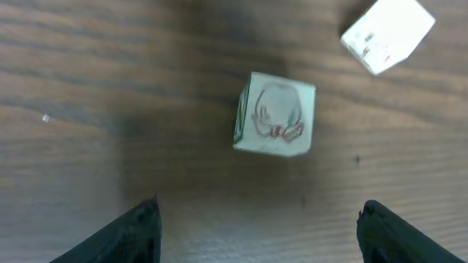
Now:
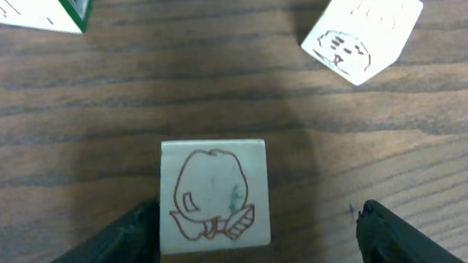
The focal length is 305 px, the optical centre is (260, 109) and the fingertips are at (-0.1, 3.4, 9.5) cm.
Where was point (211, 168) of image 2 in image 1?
[280, 94]
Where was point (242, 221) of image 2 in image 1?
[295, 131]
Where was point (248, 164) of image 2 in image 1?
[303, 98]
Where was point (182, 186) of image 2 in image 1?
[261, 102]
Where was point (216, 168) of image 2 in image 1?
[283, 95]
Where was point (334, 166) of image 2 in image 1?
[349, 125]
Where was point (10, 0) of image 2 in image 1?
out of view
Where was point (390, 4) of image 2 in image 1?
[411, 18]
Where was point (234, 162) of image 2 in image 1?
[295, 94]
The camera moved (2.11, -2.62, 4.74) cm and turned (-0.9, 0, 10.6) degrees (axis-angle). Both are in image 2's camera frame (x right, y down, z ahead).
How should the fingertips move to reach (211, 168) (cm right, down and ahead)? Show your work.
Match in image 1: (280, 94)
Lens distortion: small
Without the rotation = (280, 94) rotated by (0.9, 0, -10.6) degrees = (276, 86)
Parallax in y = 86 - 168 = -82 px
Pixels from centre = 86 - 109 = -23 px
Depth = (focal length · move down - pixels from centre · move ahead) / parallax = (305 · (-2.62) - (-23) · 4.74) / (-82) = (-799.1 - (-109.02)) / (-82) = -690.08 / (-82) = 8.4 cm
Right of the camera = (x - centre x) · depth / focal length = (211 - 260) · 8.4 / 305 = -1.3 cm
Down from the camera = (y - centre y) · depth / focal length = (168 - 109) · 8.4 / 305 = 1.6 cm
Offset = (right, down, depth) - fingertips = (-1.3, 1.6, 8.4) - (-0.1, 3.4, 9.5) = (-1.2, -1.8, -1.1) cm
Between the fingers? no
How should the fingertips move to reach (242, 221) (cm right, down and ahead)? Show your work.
Match in image 1: (295, 131)
Lens distortion: small
Without the rotation = (295, 131) rotated by (0.9, 0, -10.6) degrees = (298, 119)
Parallax in y = 119 - 221 = -102 px
Pixels from centre = 119 - 109 = 10 px
Depth = (focal length · move down - pixels from centre · move ahead) / parallax = (305 · (-2.62) - 10 · 4.74) / (-102) = (-799.1 - 47.4) / (-102) = -846.5 / (-102) = 8.3 cm
Right of the camera = (x - centre x) · depth / focal length = (242 - 260) · 8.3 / 305 = -0.5 cm
Down from the camera = (y - centre y) · depth / focal length = (221 - 109) · 8.3 / 305 = 3.0 cm
Offset = (right, down, depth) - fingertips = (-0.5, 3.0, 8.3) - (-0.1, 3.4, 9.5) = (-0.4, -0.4, -1.2) cm
Between the fingers? yes
